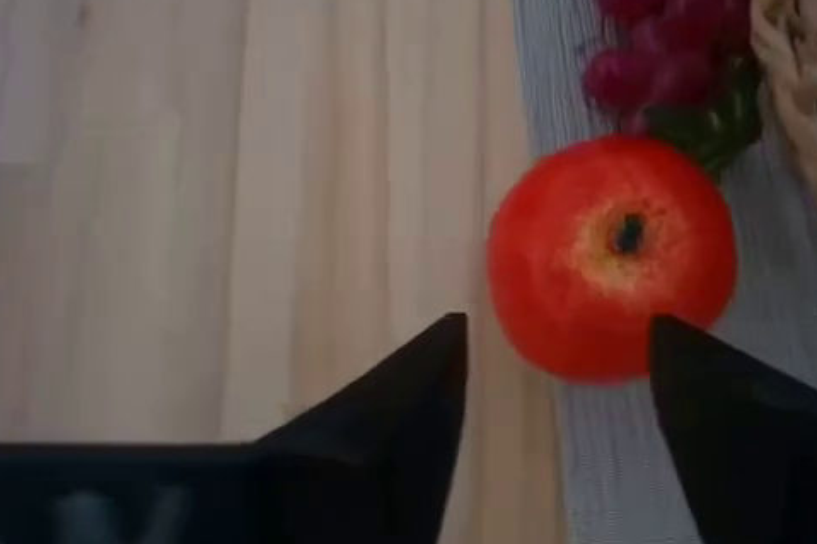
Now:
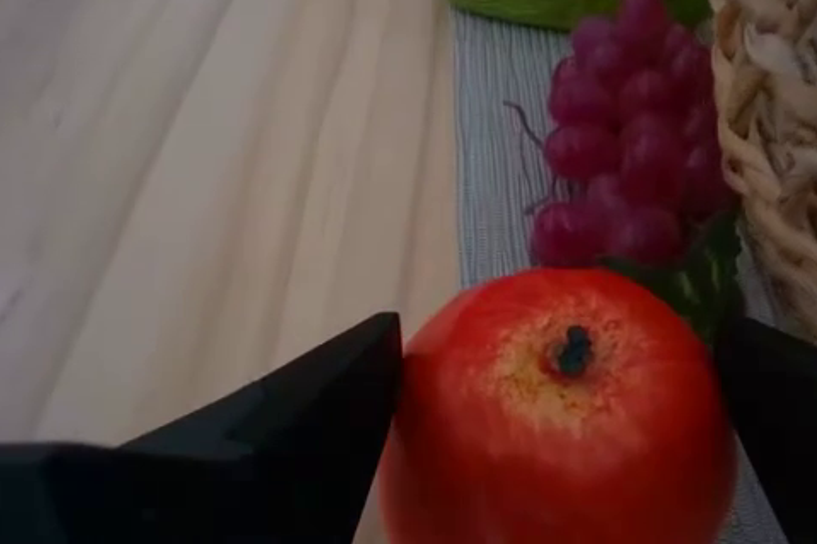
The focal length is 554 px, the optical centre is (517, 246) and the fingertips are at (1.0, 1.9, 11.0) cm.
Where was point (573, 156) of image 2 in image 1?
out of view
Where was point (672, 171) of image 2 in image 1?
[708, 17]
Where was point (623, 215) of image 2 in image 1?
[663, 60]
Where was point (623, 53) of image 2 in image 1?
out of view
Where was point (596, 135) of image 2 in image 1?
out of view
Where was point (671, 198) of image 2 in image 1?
[704, 43]
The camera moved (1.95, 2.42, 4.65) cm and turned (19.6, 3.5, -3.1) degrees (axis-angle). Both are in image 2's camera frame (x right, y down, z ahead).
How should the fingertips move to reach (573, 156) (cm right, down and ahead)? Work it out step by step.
Match in image 1: out of view, so can't triangulate
Estimated depth ≈ 14.5 cm
Right of the camera = (x − centre x) × depth ÷ focal length = (573 − 517) × 14.5 ÷ 554 = 1.5 cm
Down from the camera = (y − centre y) × depth ÷ focal length = (156 − 246) × 14.5 ÷ 554 = -2.4 cm
Offset = (right, down, depth) − fingertips = (1.5, -2.4, 14.5) − (1.0, 1.9, 11.0) = (0.5, -4.3, 3.5) cm
Would the fingertips close on that exact spot? no
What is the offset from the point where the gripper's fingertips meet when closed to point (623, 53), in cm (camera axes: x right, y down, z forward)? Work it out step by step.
Match in image 1: out of view, so can't triangulate
Estimated depth ≈ 15.1 cm
Right of the camera = (x − centre x) × depth ÷ focal length = (623 − 517) × 15.1 ÷ 554 = 2.9 cm
Down from the camera = (y − centre y) × depth ÷ focal length = (53 − 246) × 15.1 ÷ 554 = -5.3 cm
Offset = (right, down, depth) − fingertips = (2.9, -5.3, 15.1) − (1.0, 1.9, 11.0) = (1.9, -7.2, 4.1) cm
Would the fingertips close on that exact spot? no
